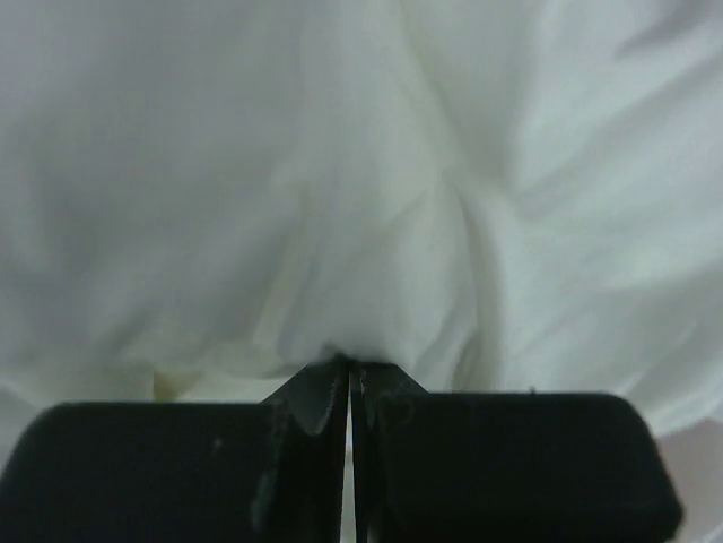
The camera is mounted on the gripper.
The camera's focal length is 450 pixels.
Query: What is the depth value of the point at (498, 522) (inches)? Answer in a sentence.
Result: The estimated depth of the point at (498, 522) from the camera is 1.2 inches.
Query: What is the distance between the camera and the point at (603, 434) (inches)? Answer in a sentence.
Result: Measured from the camera, the point at (603, 434) is 1.3 inches away.
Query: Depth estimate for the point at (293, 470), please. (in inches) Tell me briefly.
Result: The depth at the point at (293, 470) is 1.6 inches.
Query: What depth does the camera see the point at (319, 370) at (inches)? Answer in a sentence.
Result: Relative to the camera, the point at (319, 370) sits at a depth of 4.0 inches.
